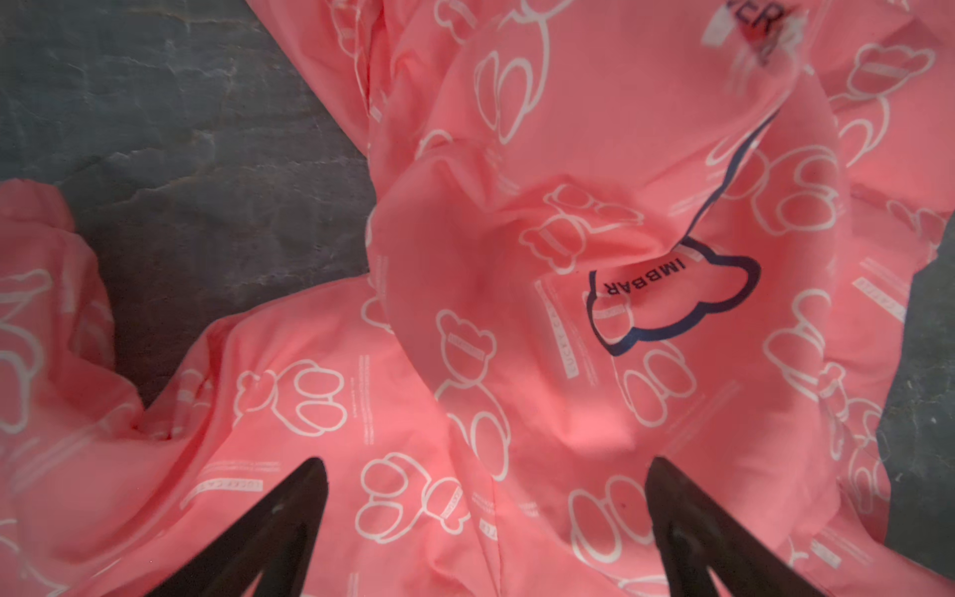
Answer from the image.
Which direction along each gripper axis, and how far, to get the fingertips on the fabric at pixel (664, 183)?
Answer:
2.3 inches right, 2.7 inches up and 1.8 inches forward, gripper frame.
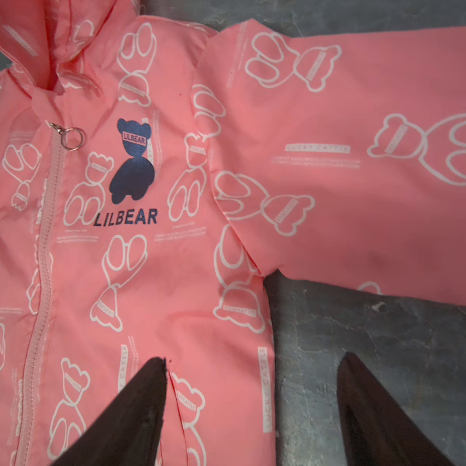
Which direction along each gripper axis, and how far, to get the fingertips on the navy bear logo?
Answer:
3.9 inches left, 0.9 inches up and 6.0 inches forward, gripper frame.
